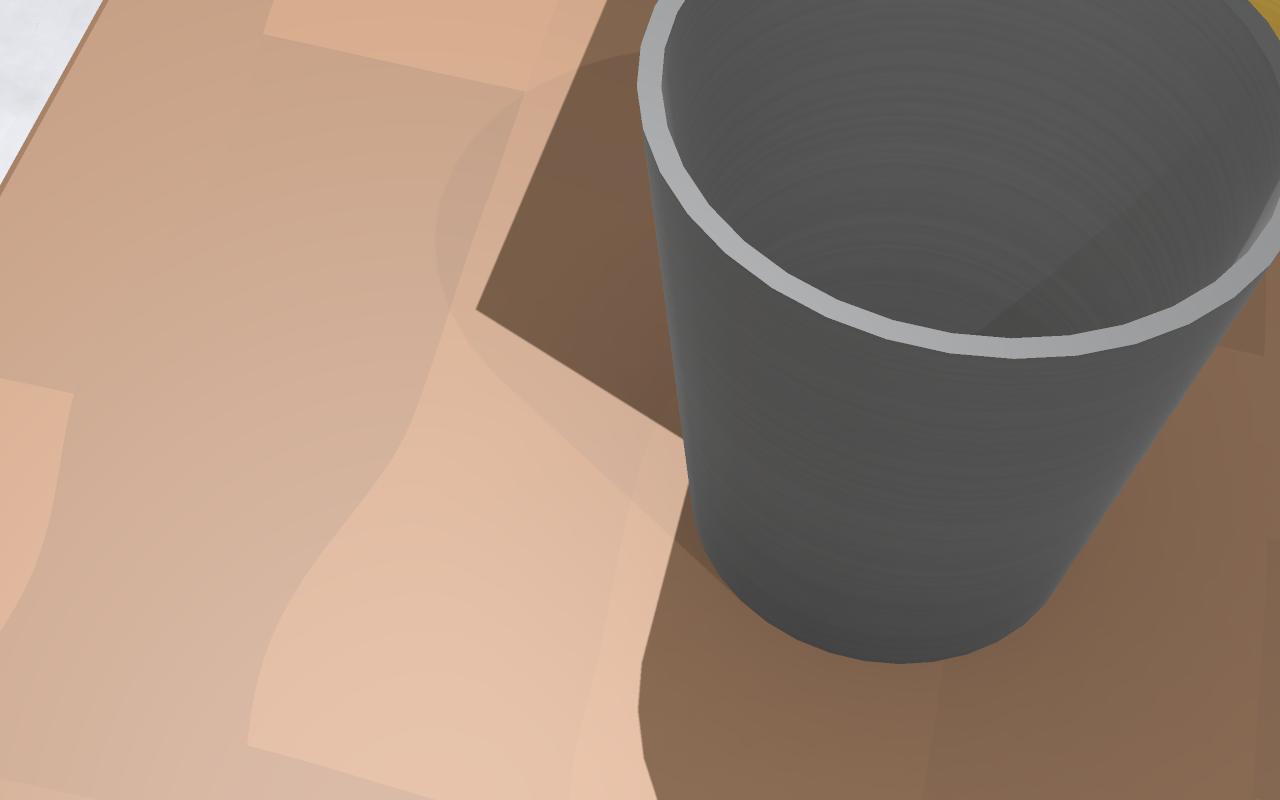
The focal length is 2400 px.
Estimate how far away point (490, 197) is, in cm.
39.8
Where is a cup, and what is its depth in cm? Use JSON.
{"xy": [950, 227], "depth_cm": 35.9}
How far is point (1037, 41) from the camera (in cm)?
33.3
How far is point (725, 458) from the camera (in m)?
0.320
